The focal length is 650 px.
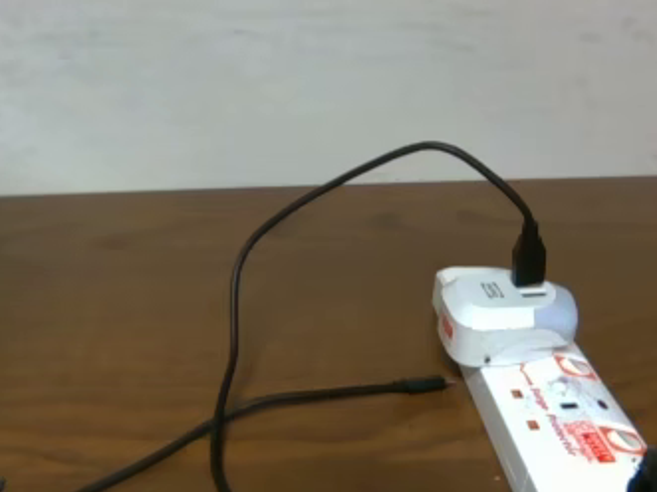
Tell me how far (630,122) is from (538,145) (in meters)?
0.08

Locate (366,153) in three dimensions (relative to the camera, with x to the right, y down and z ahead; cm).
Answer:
(3.4, -8.5, 60.7)

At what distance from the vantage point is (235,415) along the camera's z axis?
338 millimetres

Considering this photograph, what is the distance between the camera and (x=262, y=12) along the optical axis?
1.777 ft

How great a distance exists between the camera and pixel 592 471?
0.28m

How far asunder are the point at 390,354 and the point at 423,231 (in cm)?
16.6

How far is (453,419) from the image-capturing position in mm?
337

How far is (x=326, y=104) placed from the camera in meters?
0.58

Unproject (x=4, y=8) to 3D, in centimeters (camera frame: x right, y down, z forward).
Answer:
(-26.4, -19.3, 52.1)

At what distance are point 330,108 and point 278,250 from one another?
6.14 inches

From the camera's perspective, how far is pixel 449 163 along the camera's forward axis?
619 millimetres

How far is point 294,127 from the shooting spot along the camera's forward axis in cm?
59.0

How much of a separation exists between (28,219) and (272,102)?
23.8cm

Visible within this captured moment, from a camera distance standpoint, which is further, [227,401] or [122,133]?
[122,133]

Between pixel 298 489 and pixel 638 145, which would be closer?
pixel 298 489

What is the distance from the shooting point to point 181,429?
32.8 centimetres

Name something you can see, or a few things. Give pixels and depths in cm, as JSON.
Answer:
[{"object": "charger", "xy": [235, 320], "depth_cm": 40.7}]

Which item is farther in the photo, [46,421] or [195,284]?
[195,284]
